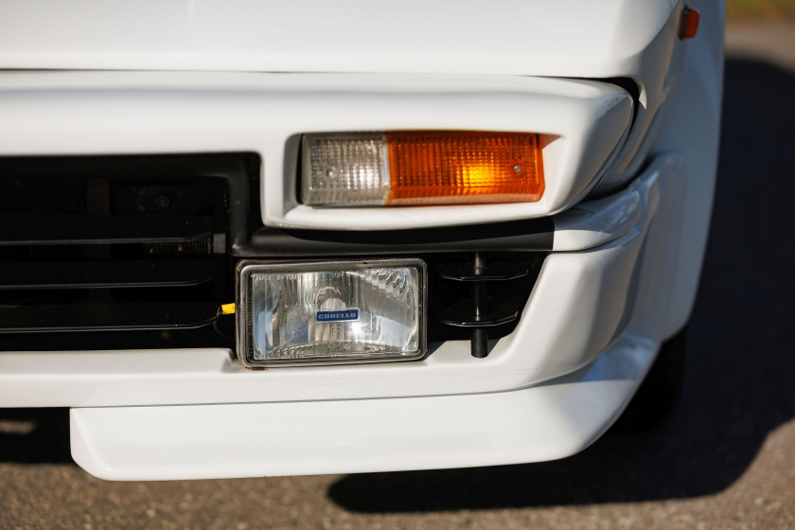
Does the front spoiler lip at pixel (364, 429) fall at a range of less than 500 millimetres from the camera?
No
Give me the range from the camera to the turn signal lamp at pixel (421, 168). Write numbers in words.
One thousand sixty-eight millimetres
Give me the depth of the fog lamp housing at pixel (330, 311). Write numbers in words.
One thousand one hundred thirty-three millimetres
